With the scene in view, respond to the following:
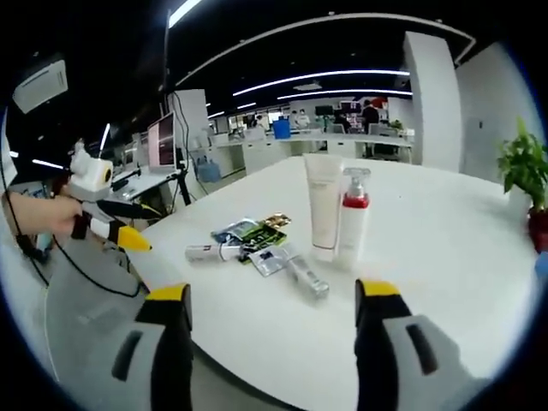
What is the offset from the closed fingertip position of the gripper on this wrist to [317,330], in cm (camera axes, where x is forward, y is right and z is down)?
(5.8, 4.7, 10.7)

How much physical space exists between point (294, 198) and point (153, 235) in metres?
0.469

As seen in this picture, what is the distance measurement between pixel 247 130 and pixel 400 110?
4718mm

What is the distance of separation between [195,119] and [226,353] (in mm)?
5113

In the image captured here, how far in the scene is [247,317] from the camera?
0.218 meters

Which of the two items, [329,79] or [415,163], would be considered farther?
[329,79]

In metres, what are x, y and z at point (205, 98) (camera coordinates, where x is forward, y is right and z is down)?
(4.230, -1.921, -3.044)

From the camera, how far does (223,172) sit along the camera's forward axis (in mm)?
3913

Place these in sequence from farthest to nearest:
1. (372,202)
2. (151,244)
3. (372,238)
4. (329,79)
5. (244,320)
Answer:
(329,79) > (372,202) > (151,244) > (372,238) > (244,320)

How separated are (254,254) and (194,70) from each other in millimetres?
4268

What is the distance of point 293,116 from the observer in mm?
5113

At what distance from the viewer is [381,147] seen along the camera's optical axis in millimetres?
2628

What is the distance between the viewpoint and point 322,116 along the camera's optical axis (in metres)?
4.796

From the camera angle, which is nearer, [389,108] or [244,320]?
[244,320]

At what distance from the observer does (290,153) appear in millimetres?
2959

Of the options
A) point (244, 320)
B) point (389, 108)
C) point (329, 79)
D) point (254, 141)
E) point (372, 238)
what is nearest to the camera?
point (244, 320)

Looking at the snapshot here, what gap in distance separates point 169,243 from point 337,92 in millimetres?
6048

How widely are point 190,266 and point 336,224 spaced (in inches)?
11.46

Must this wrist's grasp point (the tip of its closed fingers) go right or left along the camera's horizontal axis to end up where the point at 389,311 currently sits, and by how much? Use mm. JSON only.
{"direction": "right", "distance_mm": 45}

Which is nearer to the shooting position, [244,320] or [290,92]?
[244,320]

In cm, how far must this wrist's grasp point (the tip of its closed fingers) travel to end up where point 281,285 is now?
16.0

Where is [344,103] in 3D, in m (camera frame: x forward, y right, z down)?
(4.087, 1.986, -2.785)

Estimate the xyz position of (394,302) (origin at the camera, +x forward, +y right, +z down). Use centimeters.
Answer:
(6.6, 6.3, 5.1)

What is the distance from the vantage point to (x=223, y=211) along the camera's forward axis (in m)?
0.562

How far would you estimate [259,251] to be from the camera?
34.7 centimetres

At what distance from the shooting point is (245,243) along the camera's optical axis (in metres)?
0.380

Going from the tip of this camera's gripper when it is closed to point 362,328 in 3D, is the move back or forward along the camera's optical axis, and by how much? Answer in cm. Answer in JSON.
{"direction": "back", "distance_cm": 6.2}
